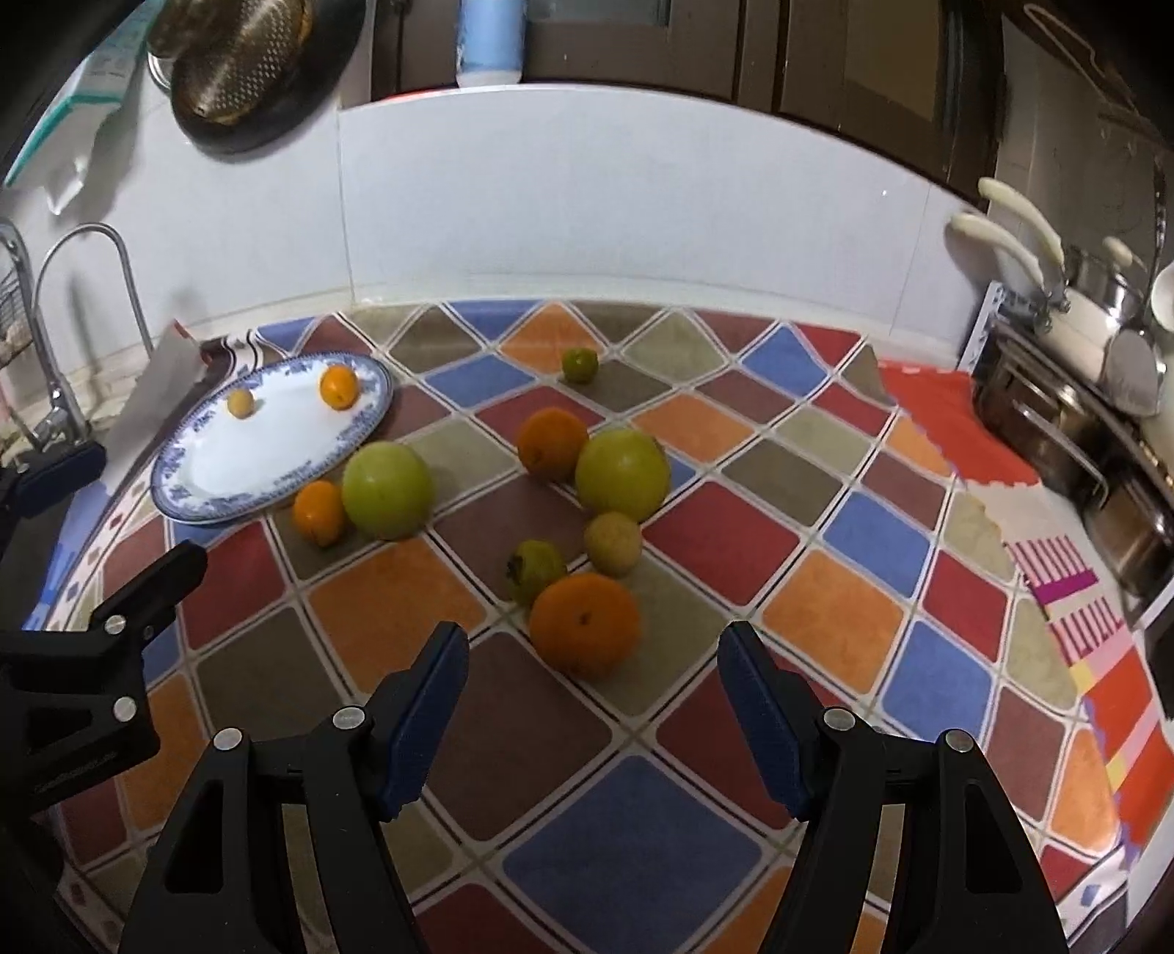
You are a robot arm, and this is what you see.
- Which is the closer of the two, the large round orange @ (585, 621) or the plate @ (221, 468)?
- The large round orange
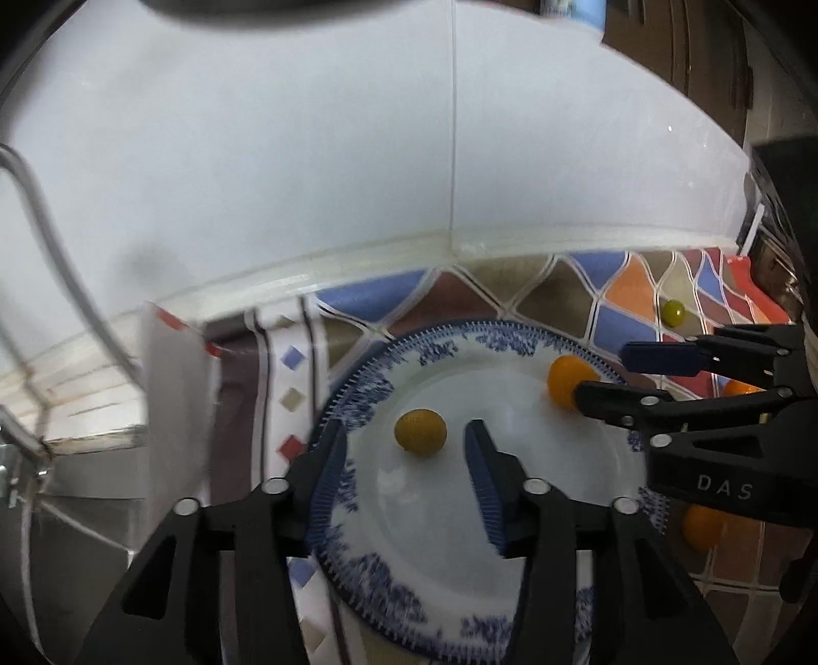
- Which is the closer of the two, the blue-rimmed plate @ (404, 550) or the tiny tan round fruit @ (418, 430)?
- The blue-rimmed plate
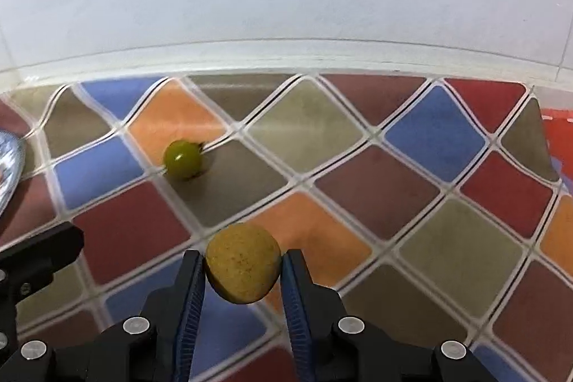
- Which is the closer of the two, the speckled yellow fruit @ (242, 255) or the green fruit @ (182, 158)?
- The speckled yellow fruit
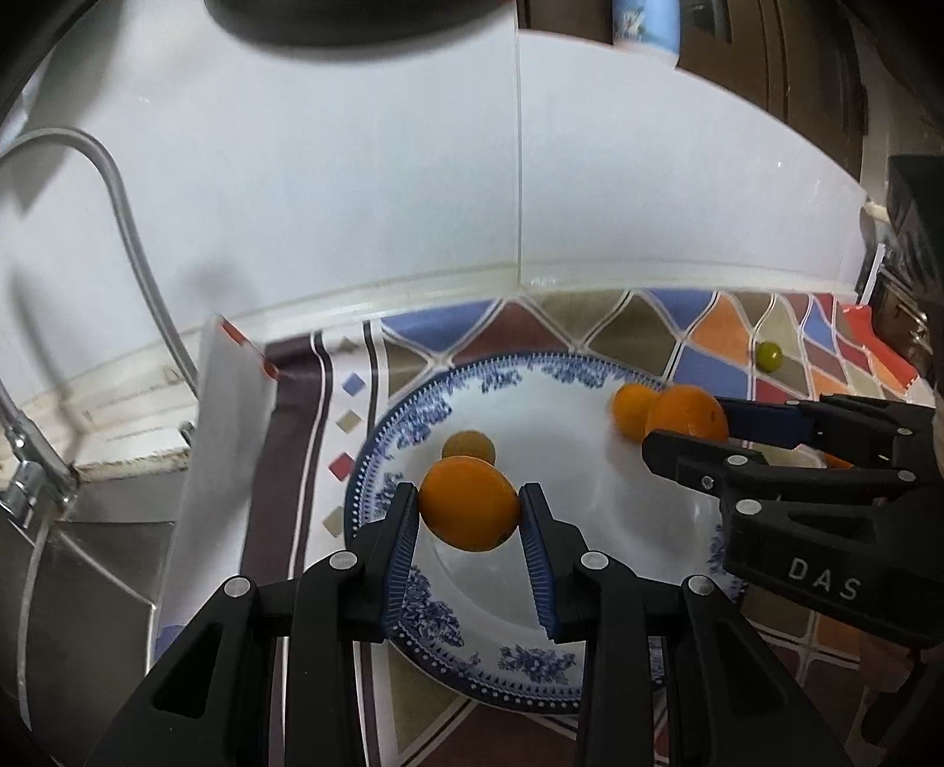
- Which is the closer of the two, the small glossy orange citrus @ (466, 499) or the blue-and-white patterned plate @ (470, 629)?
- The small glossy orange citrus
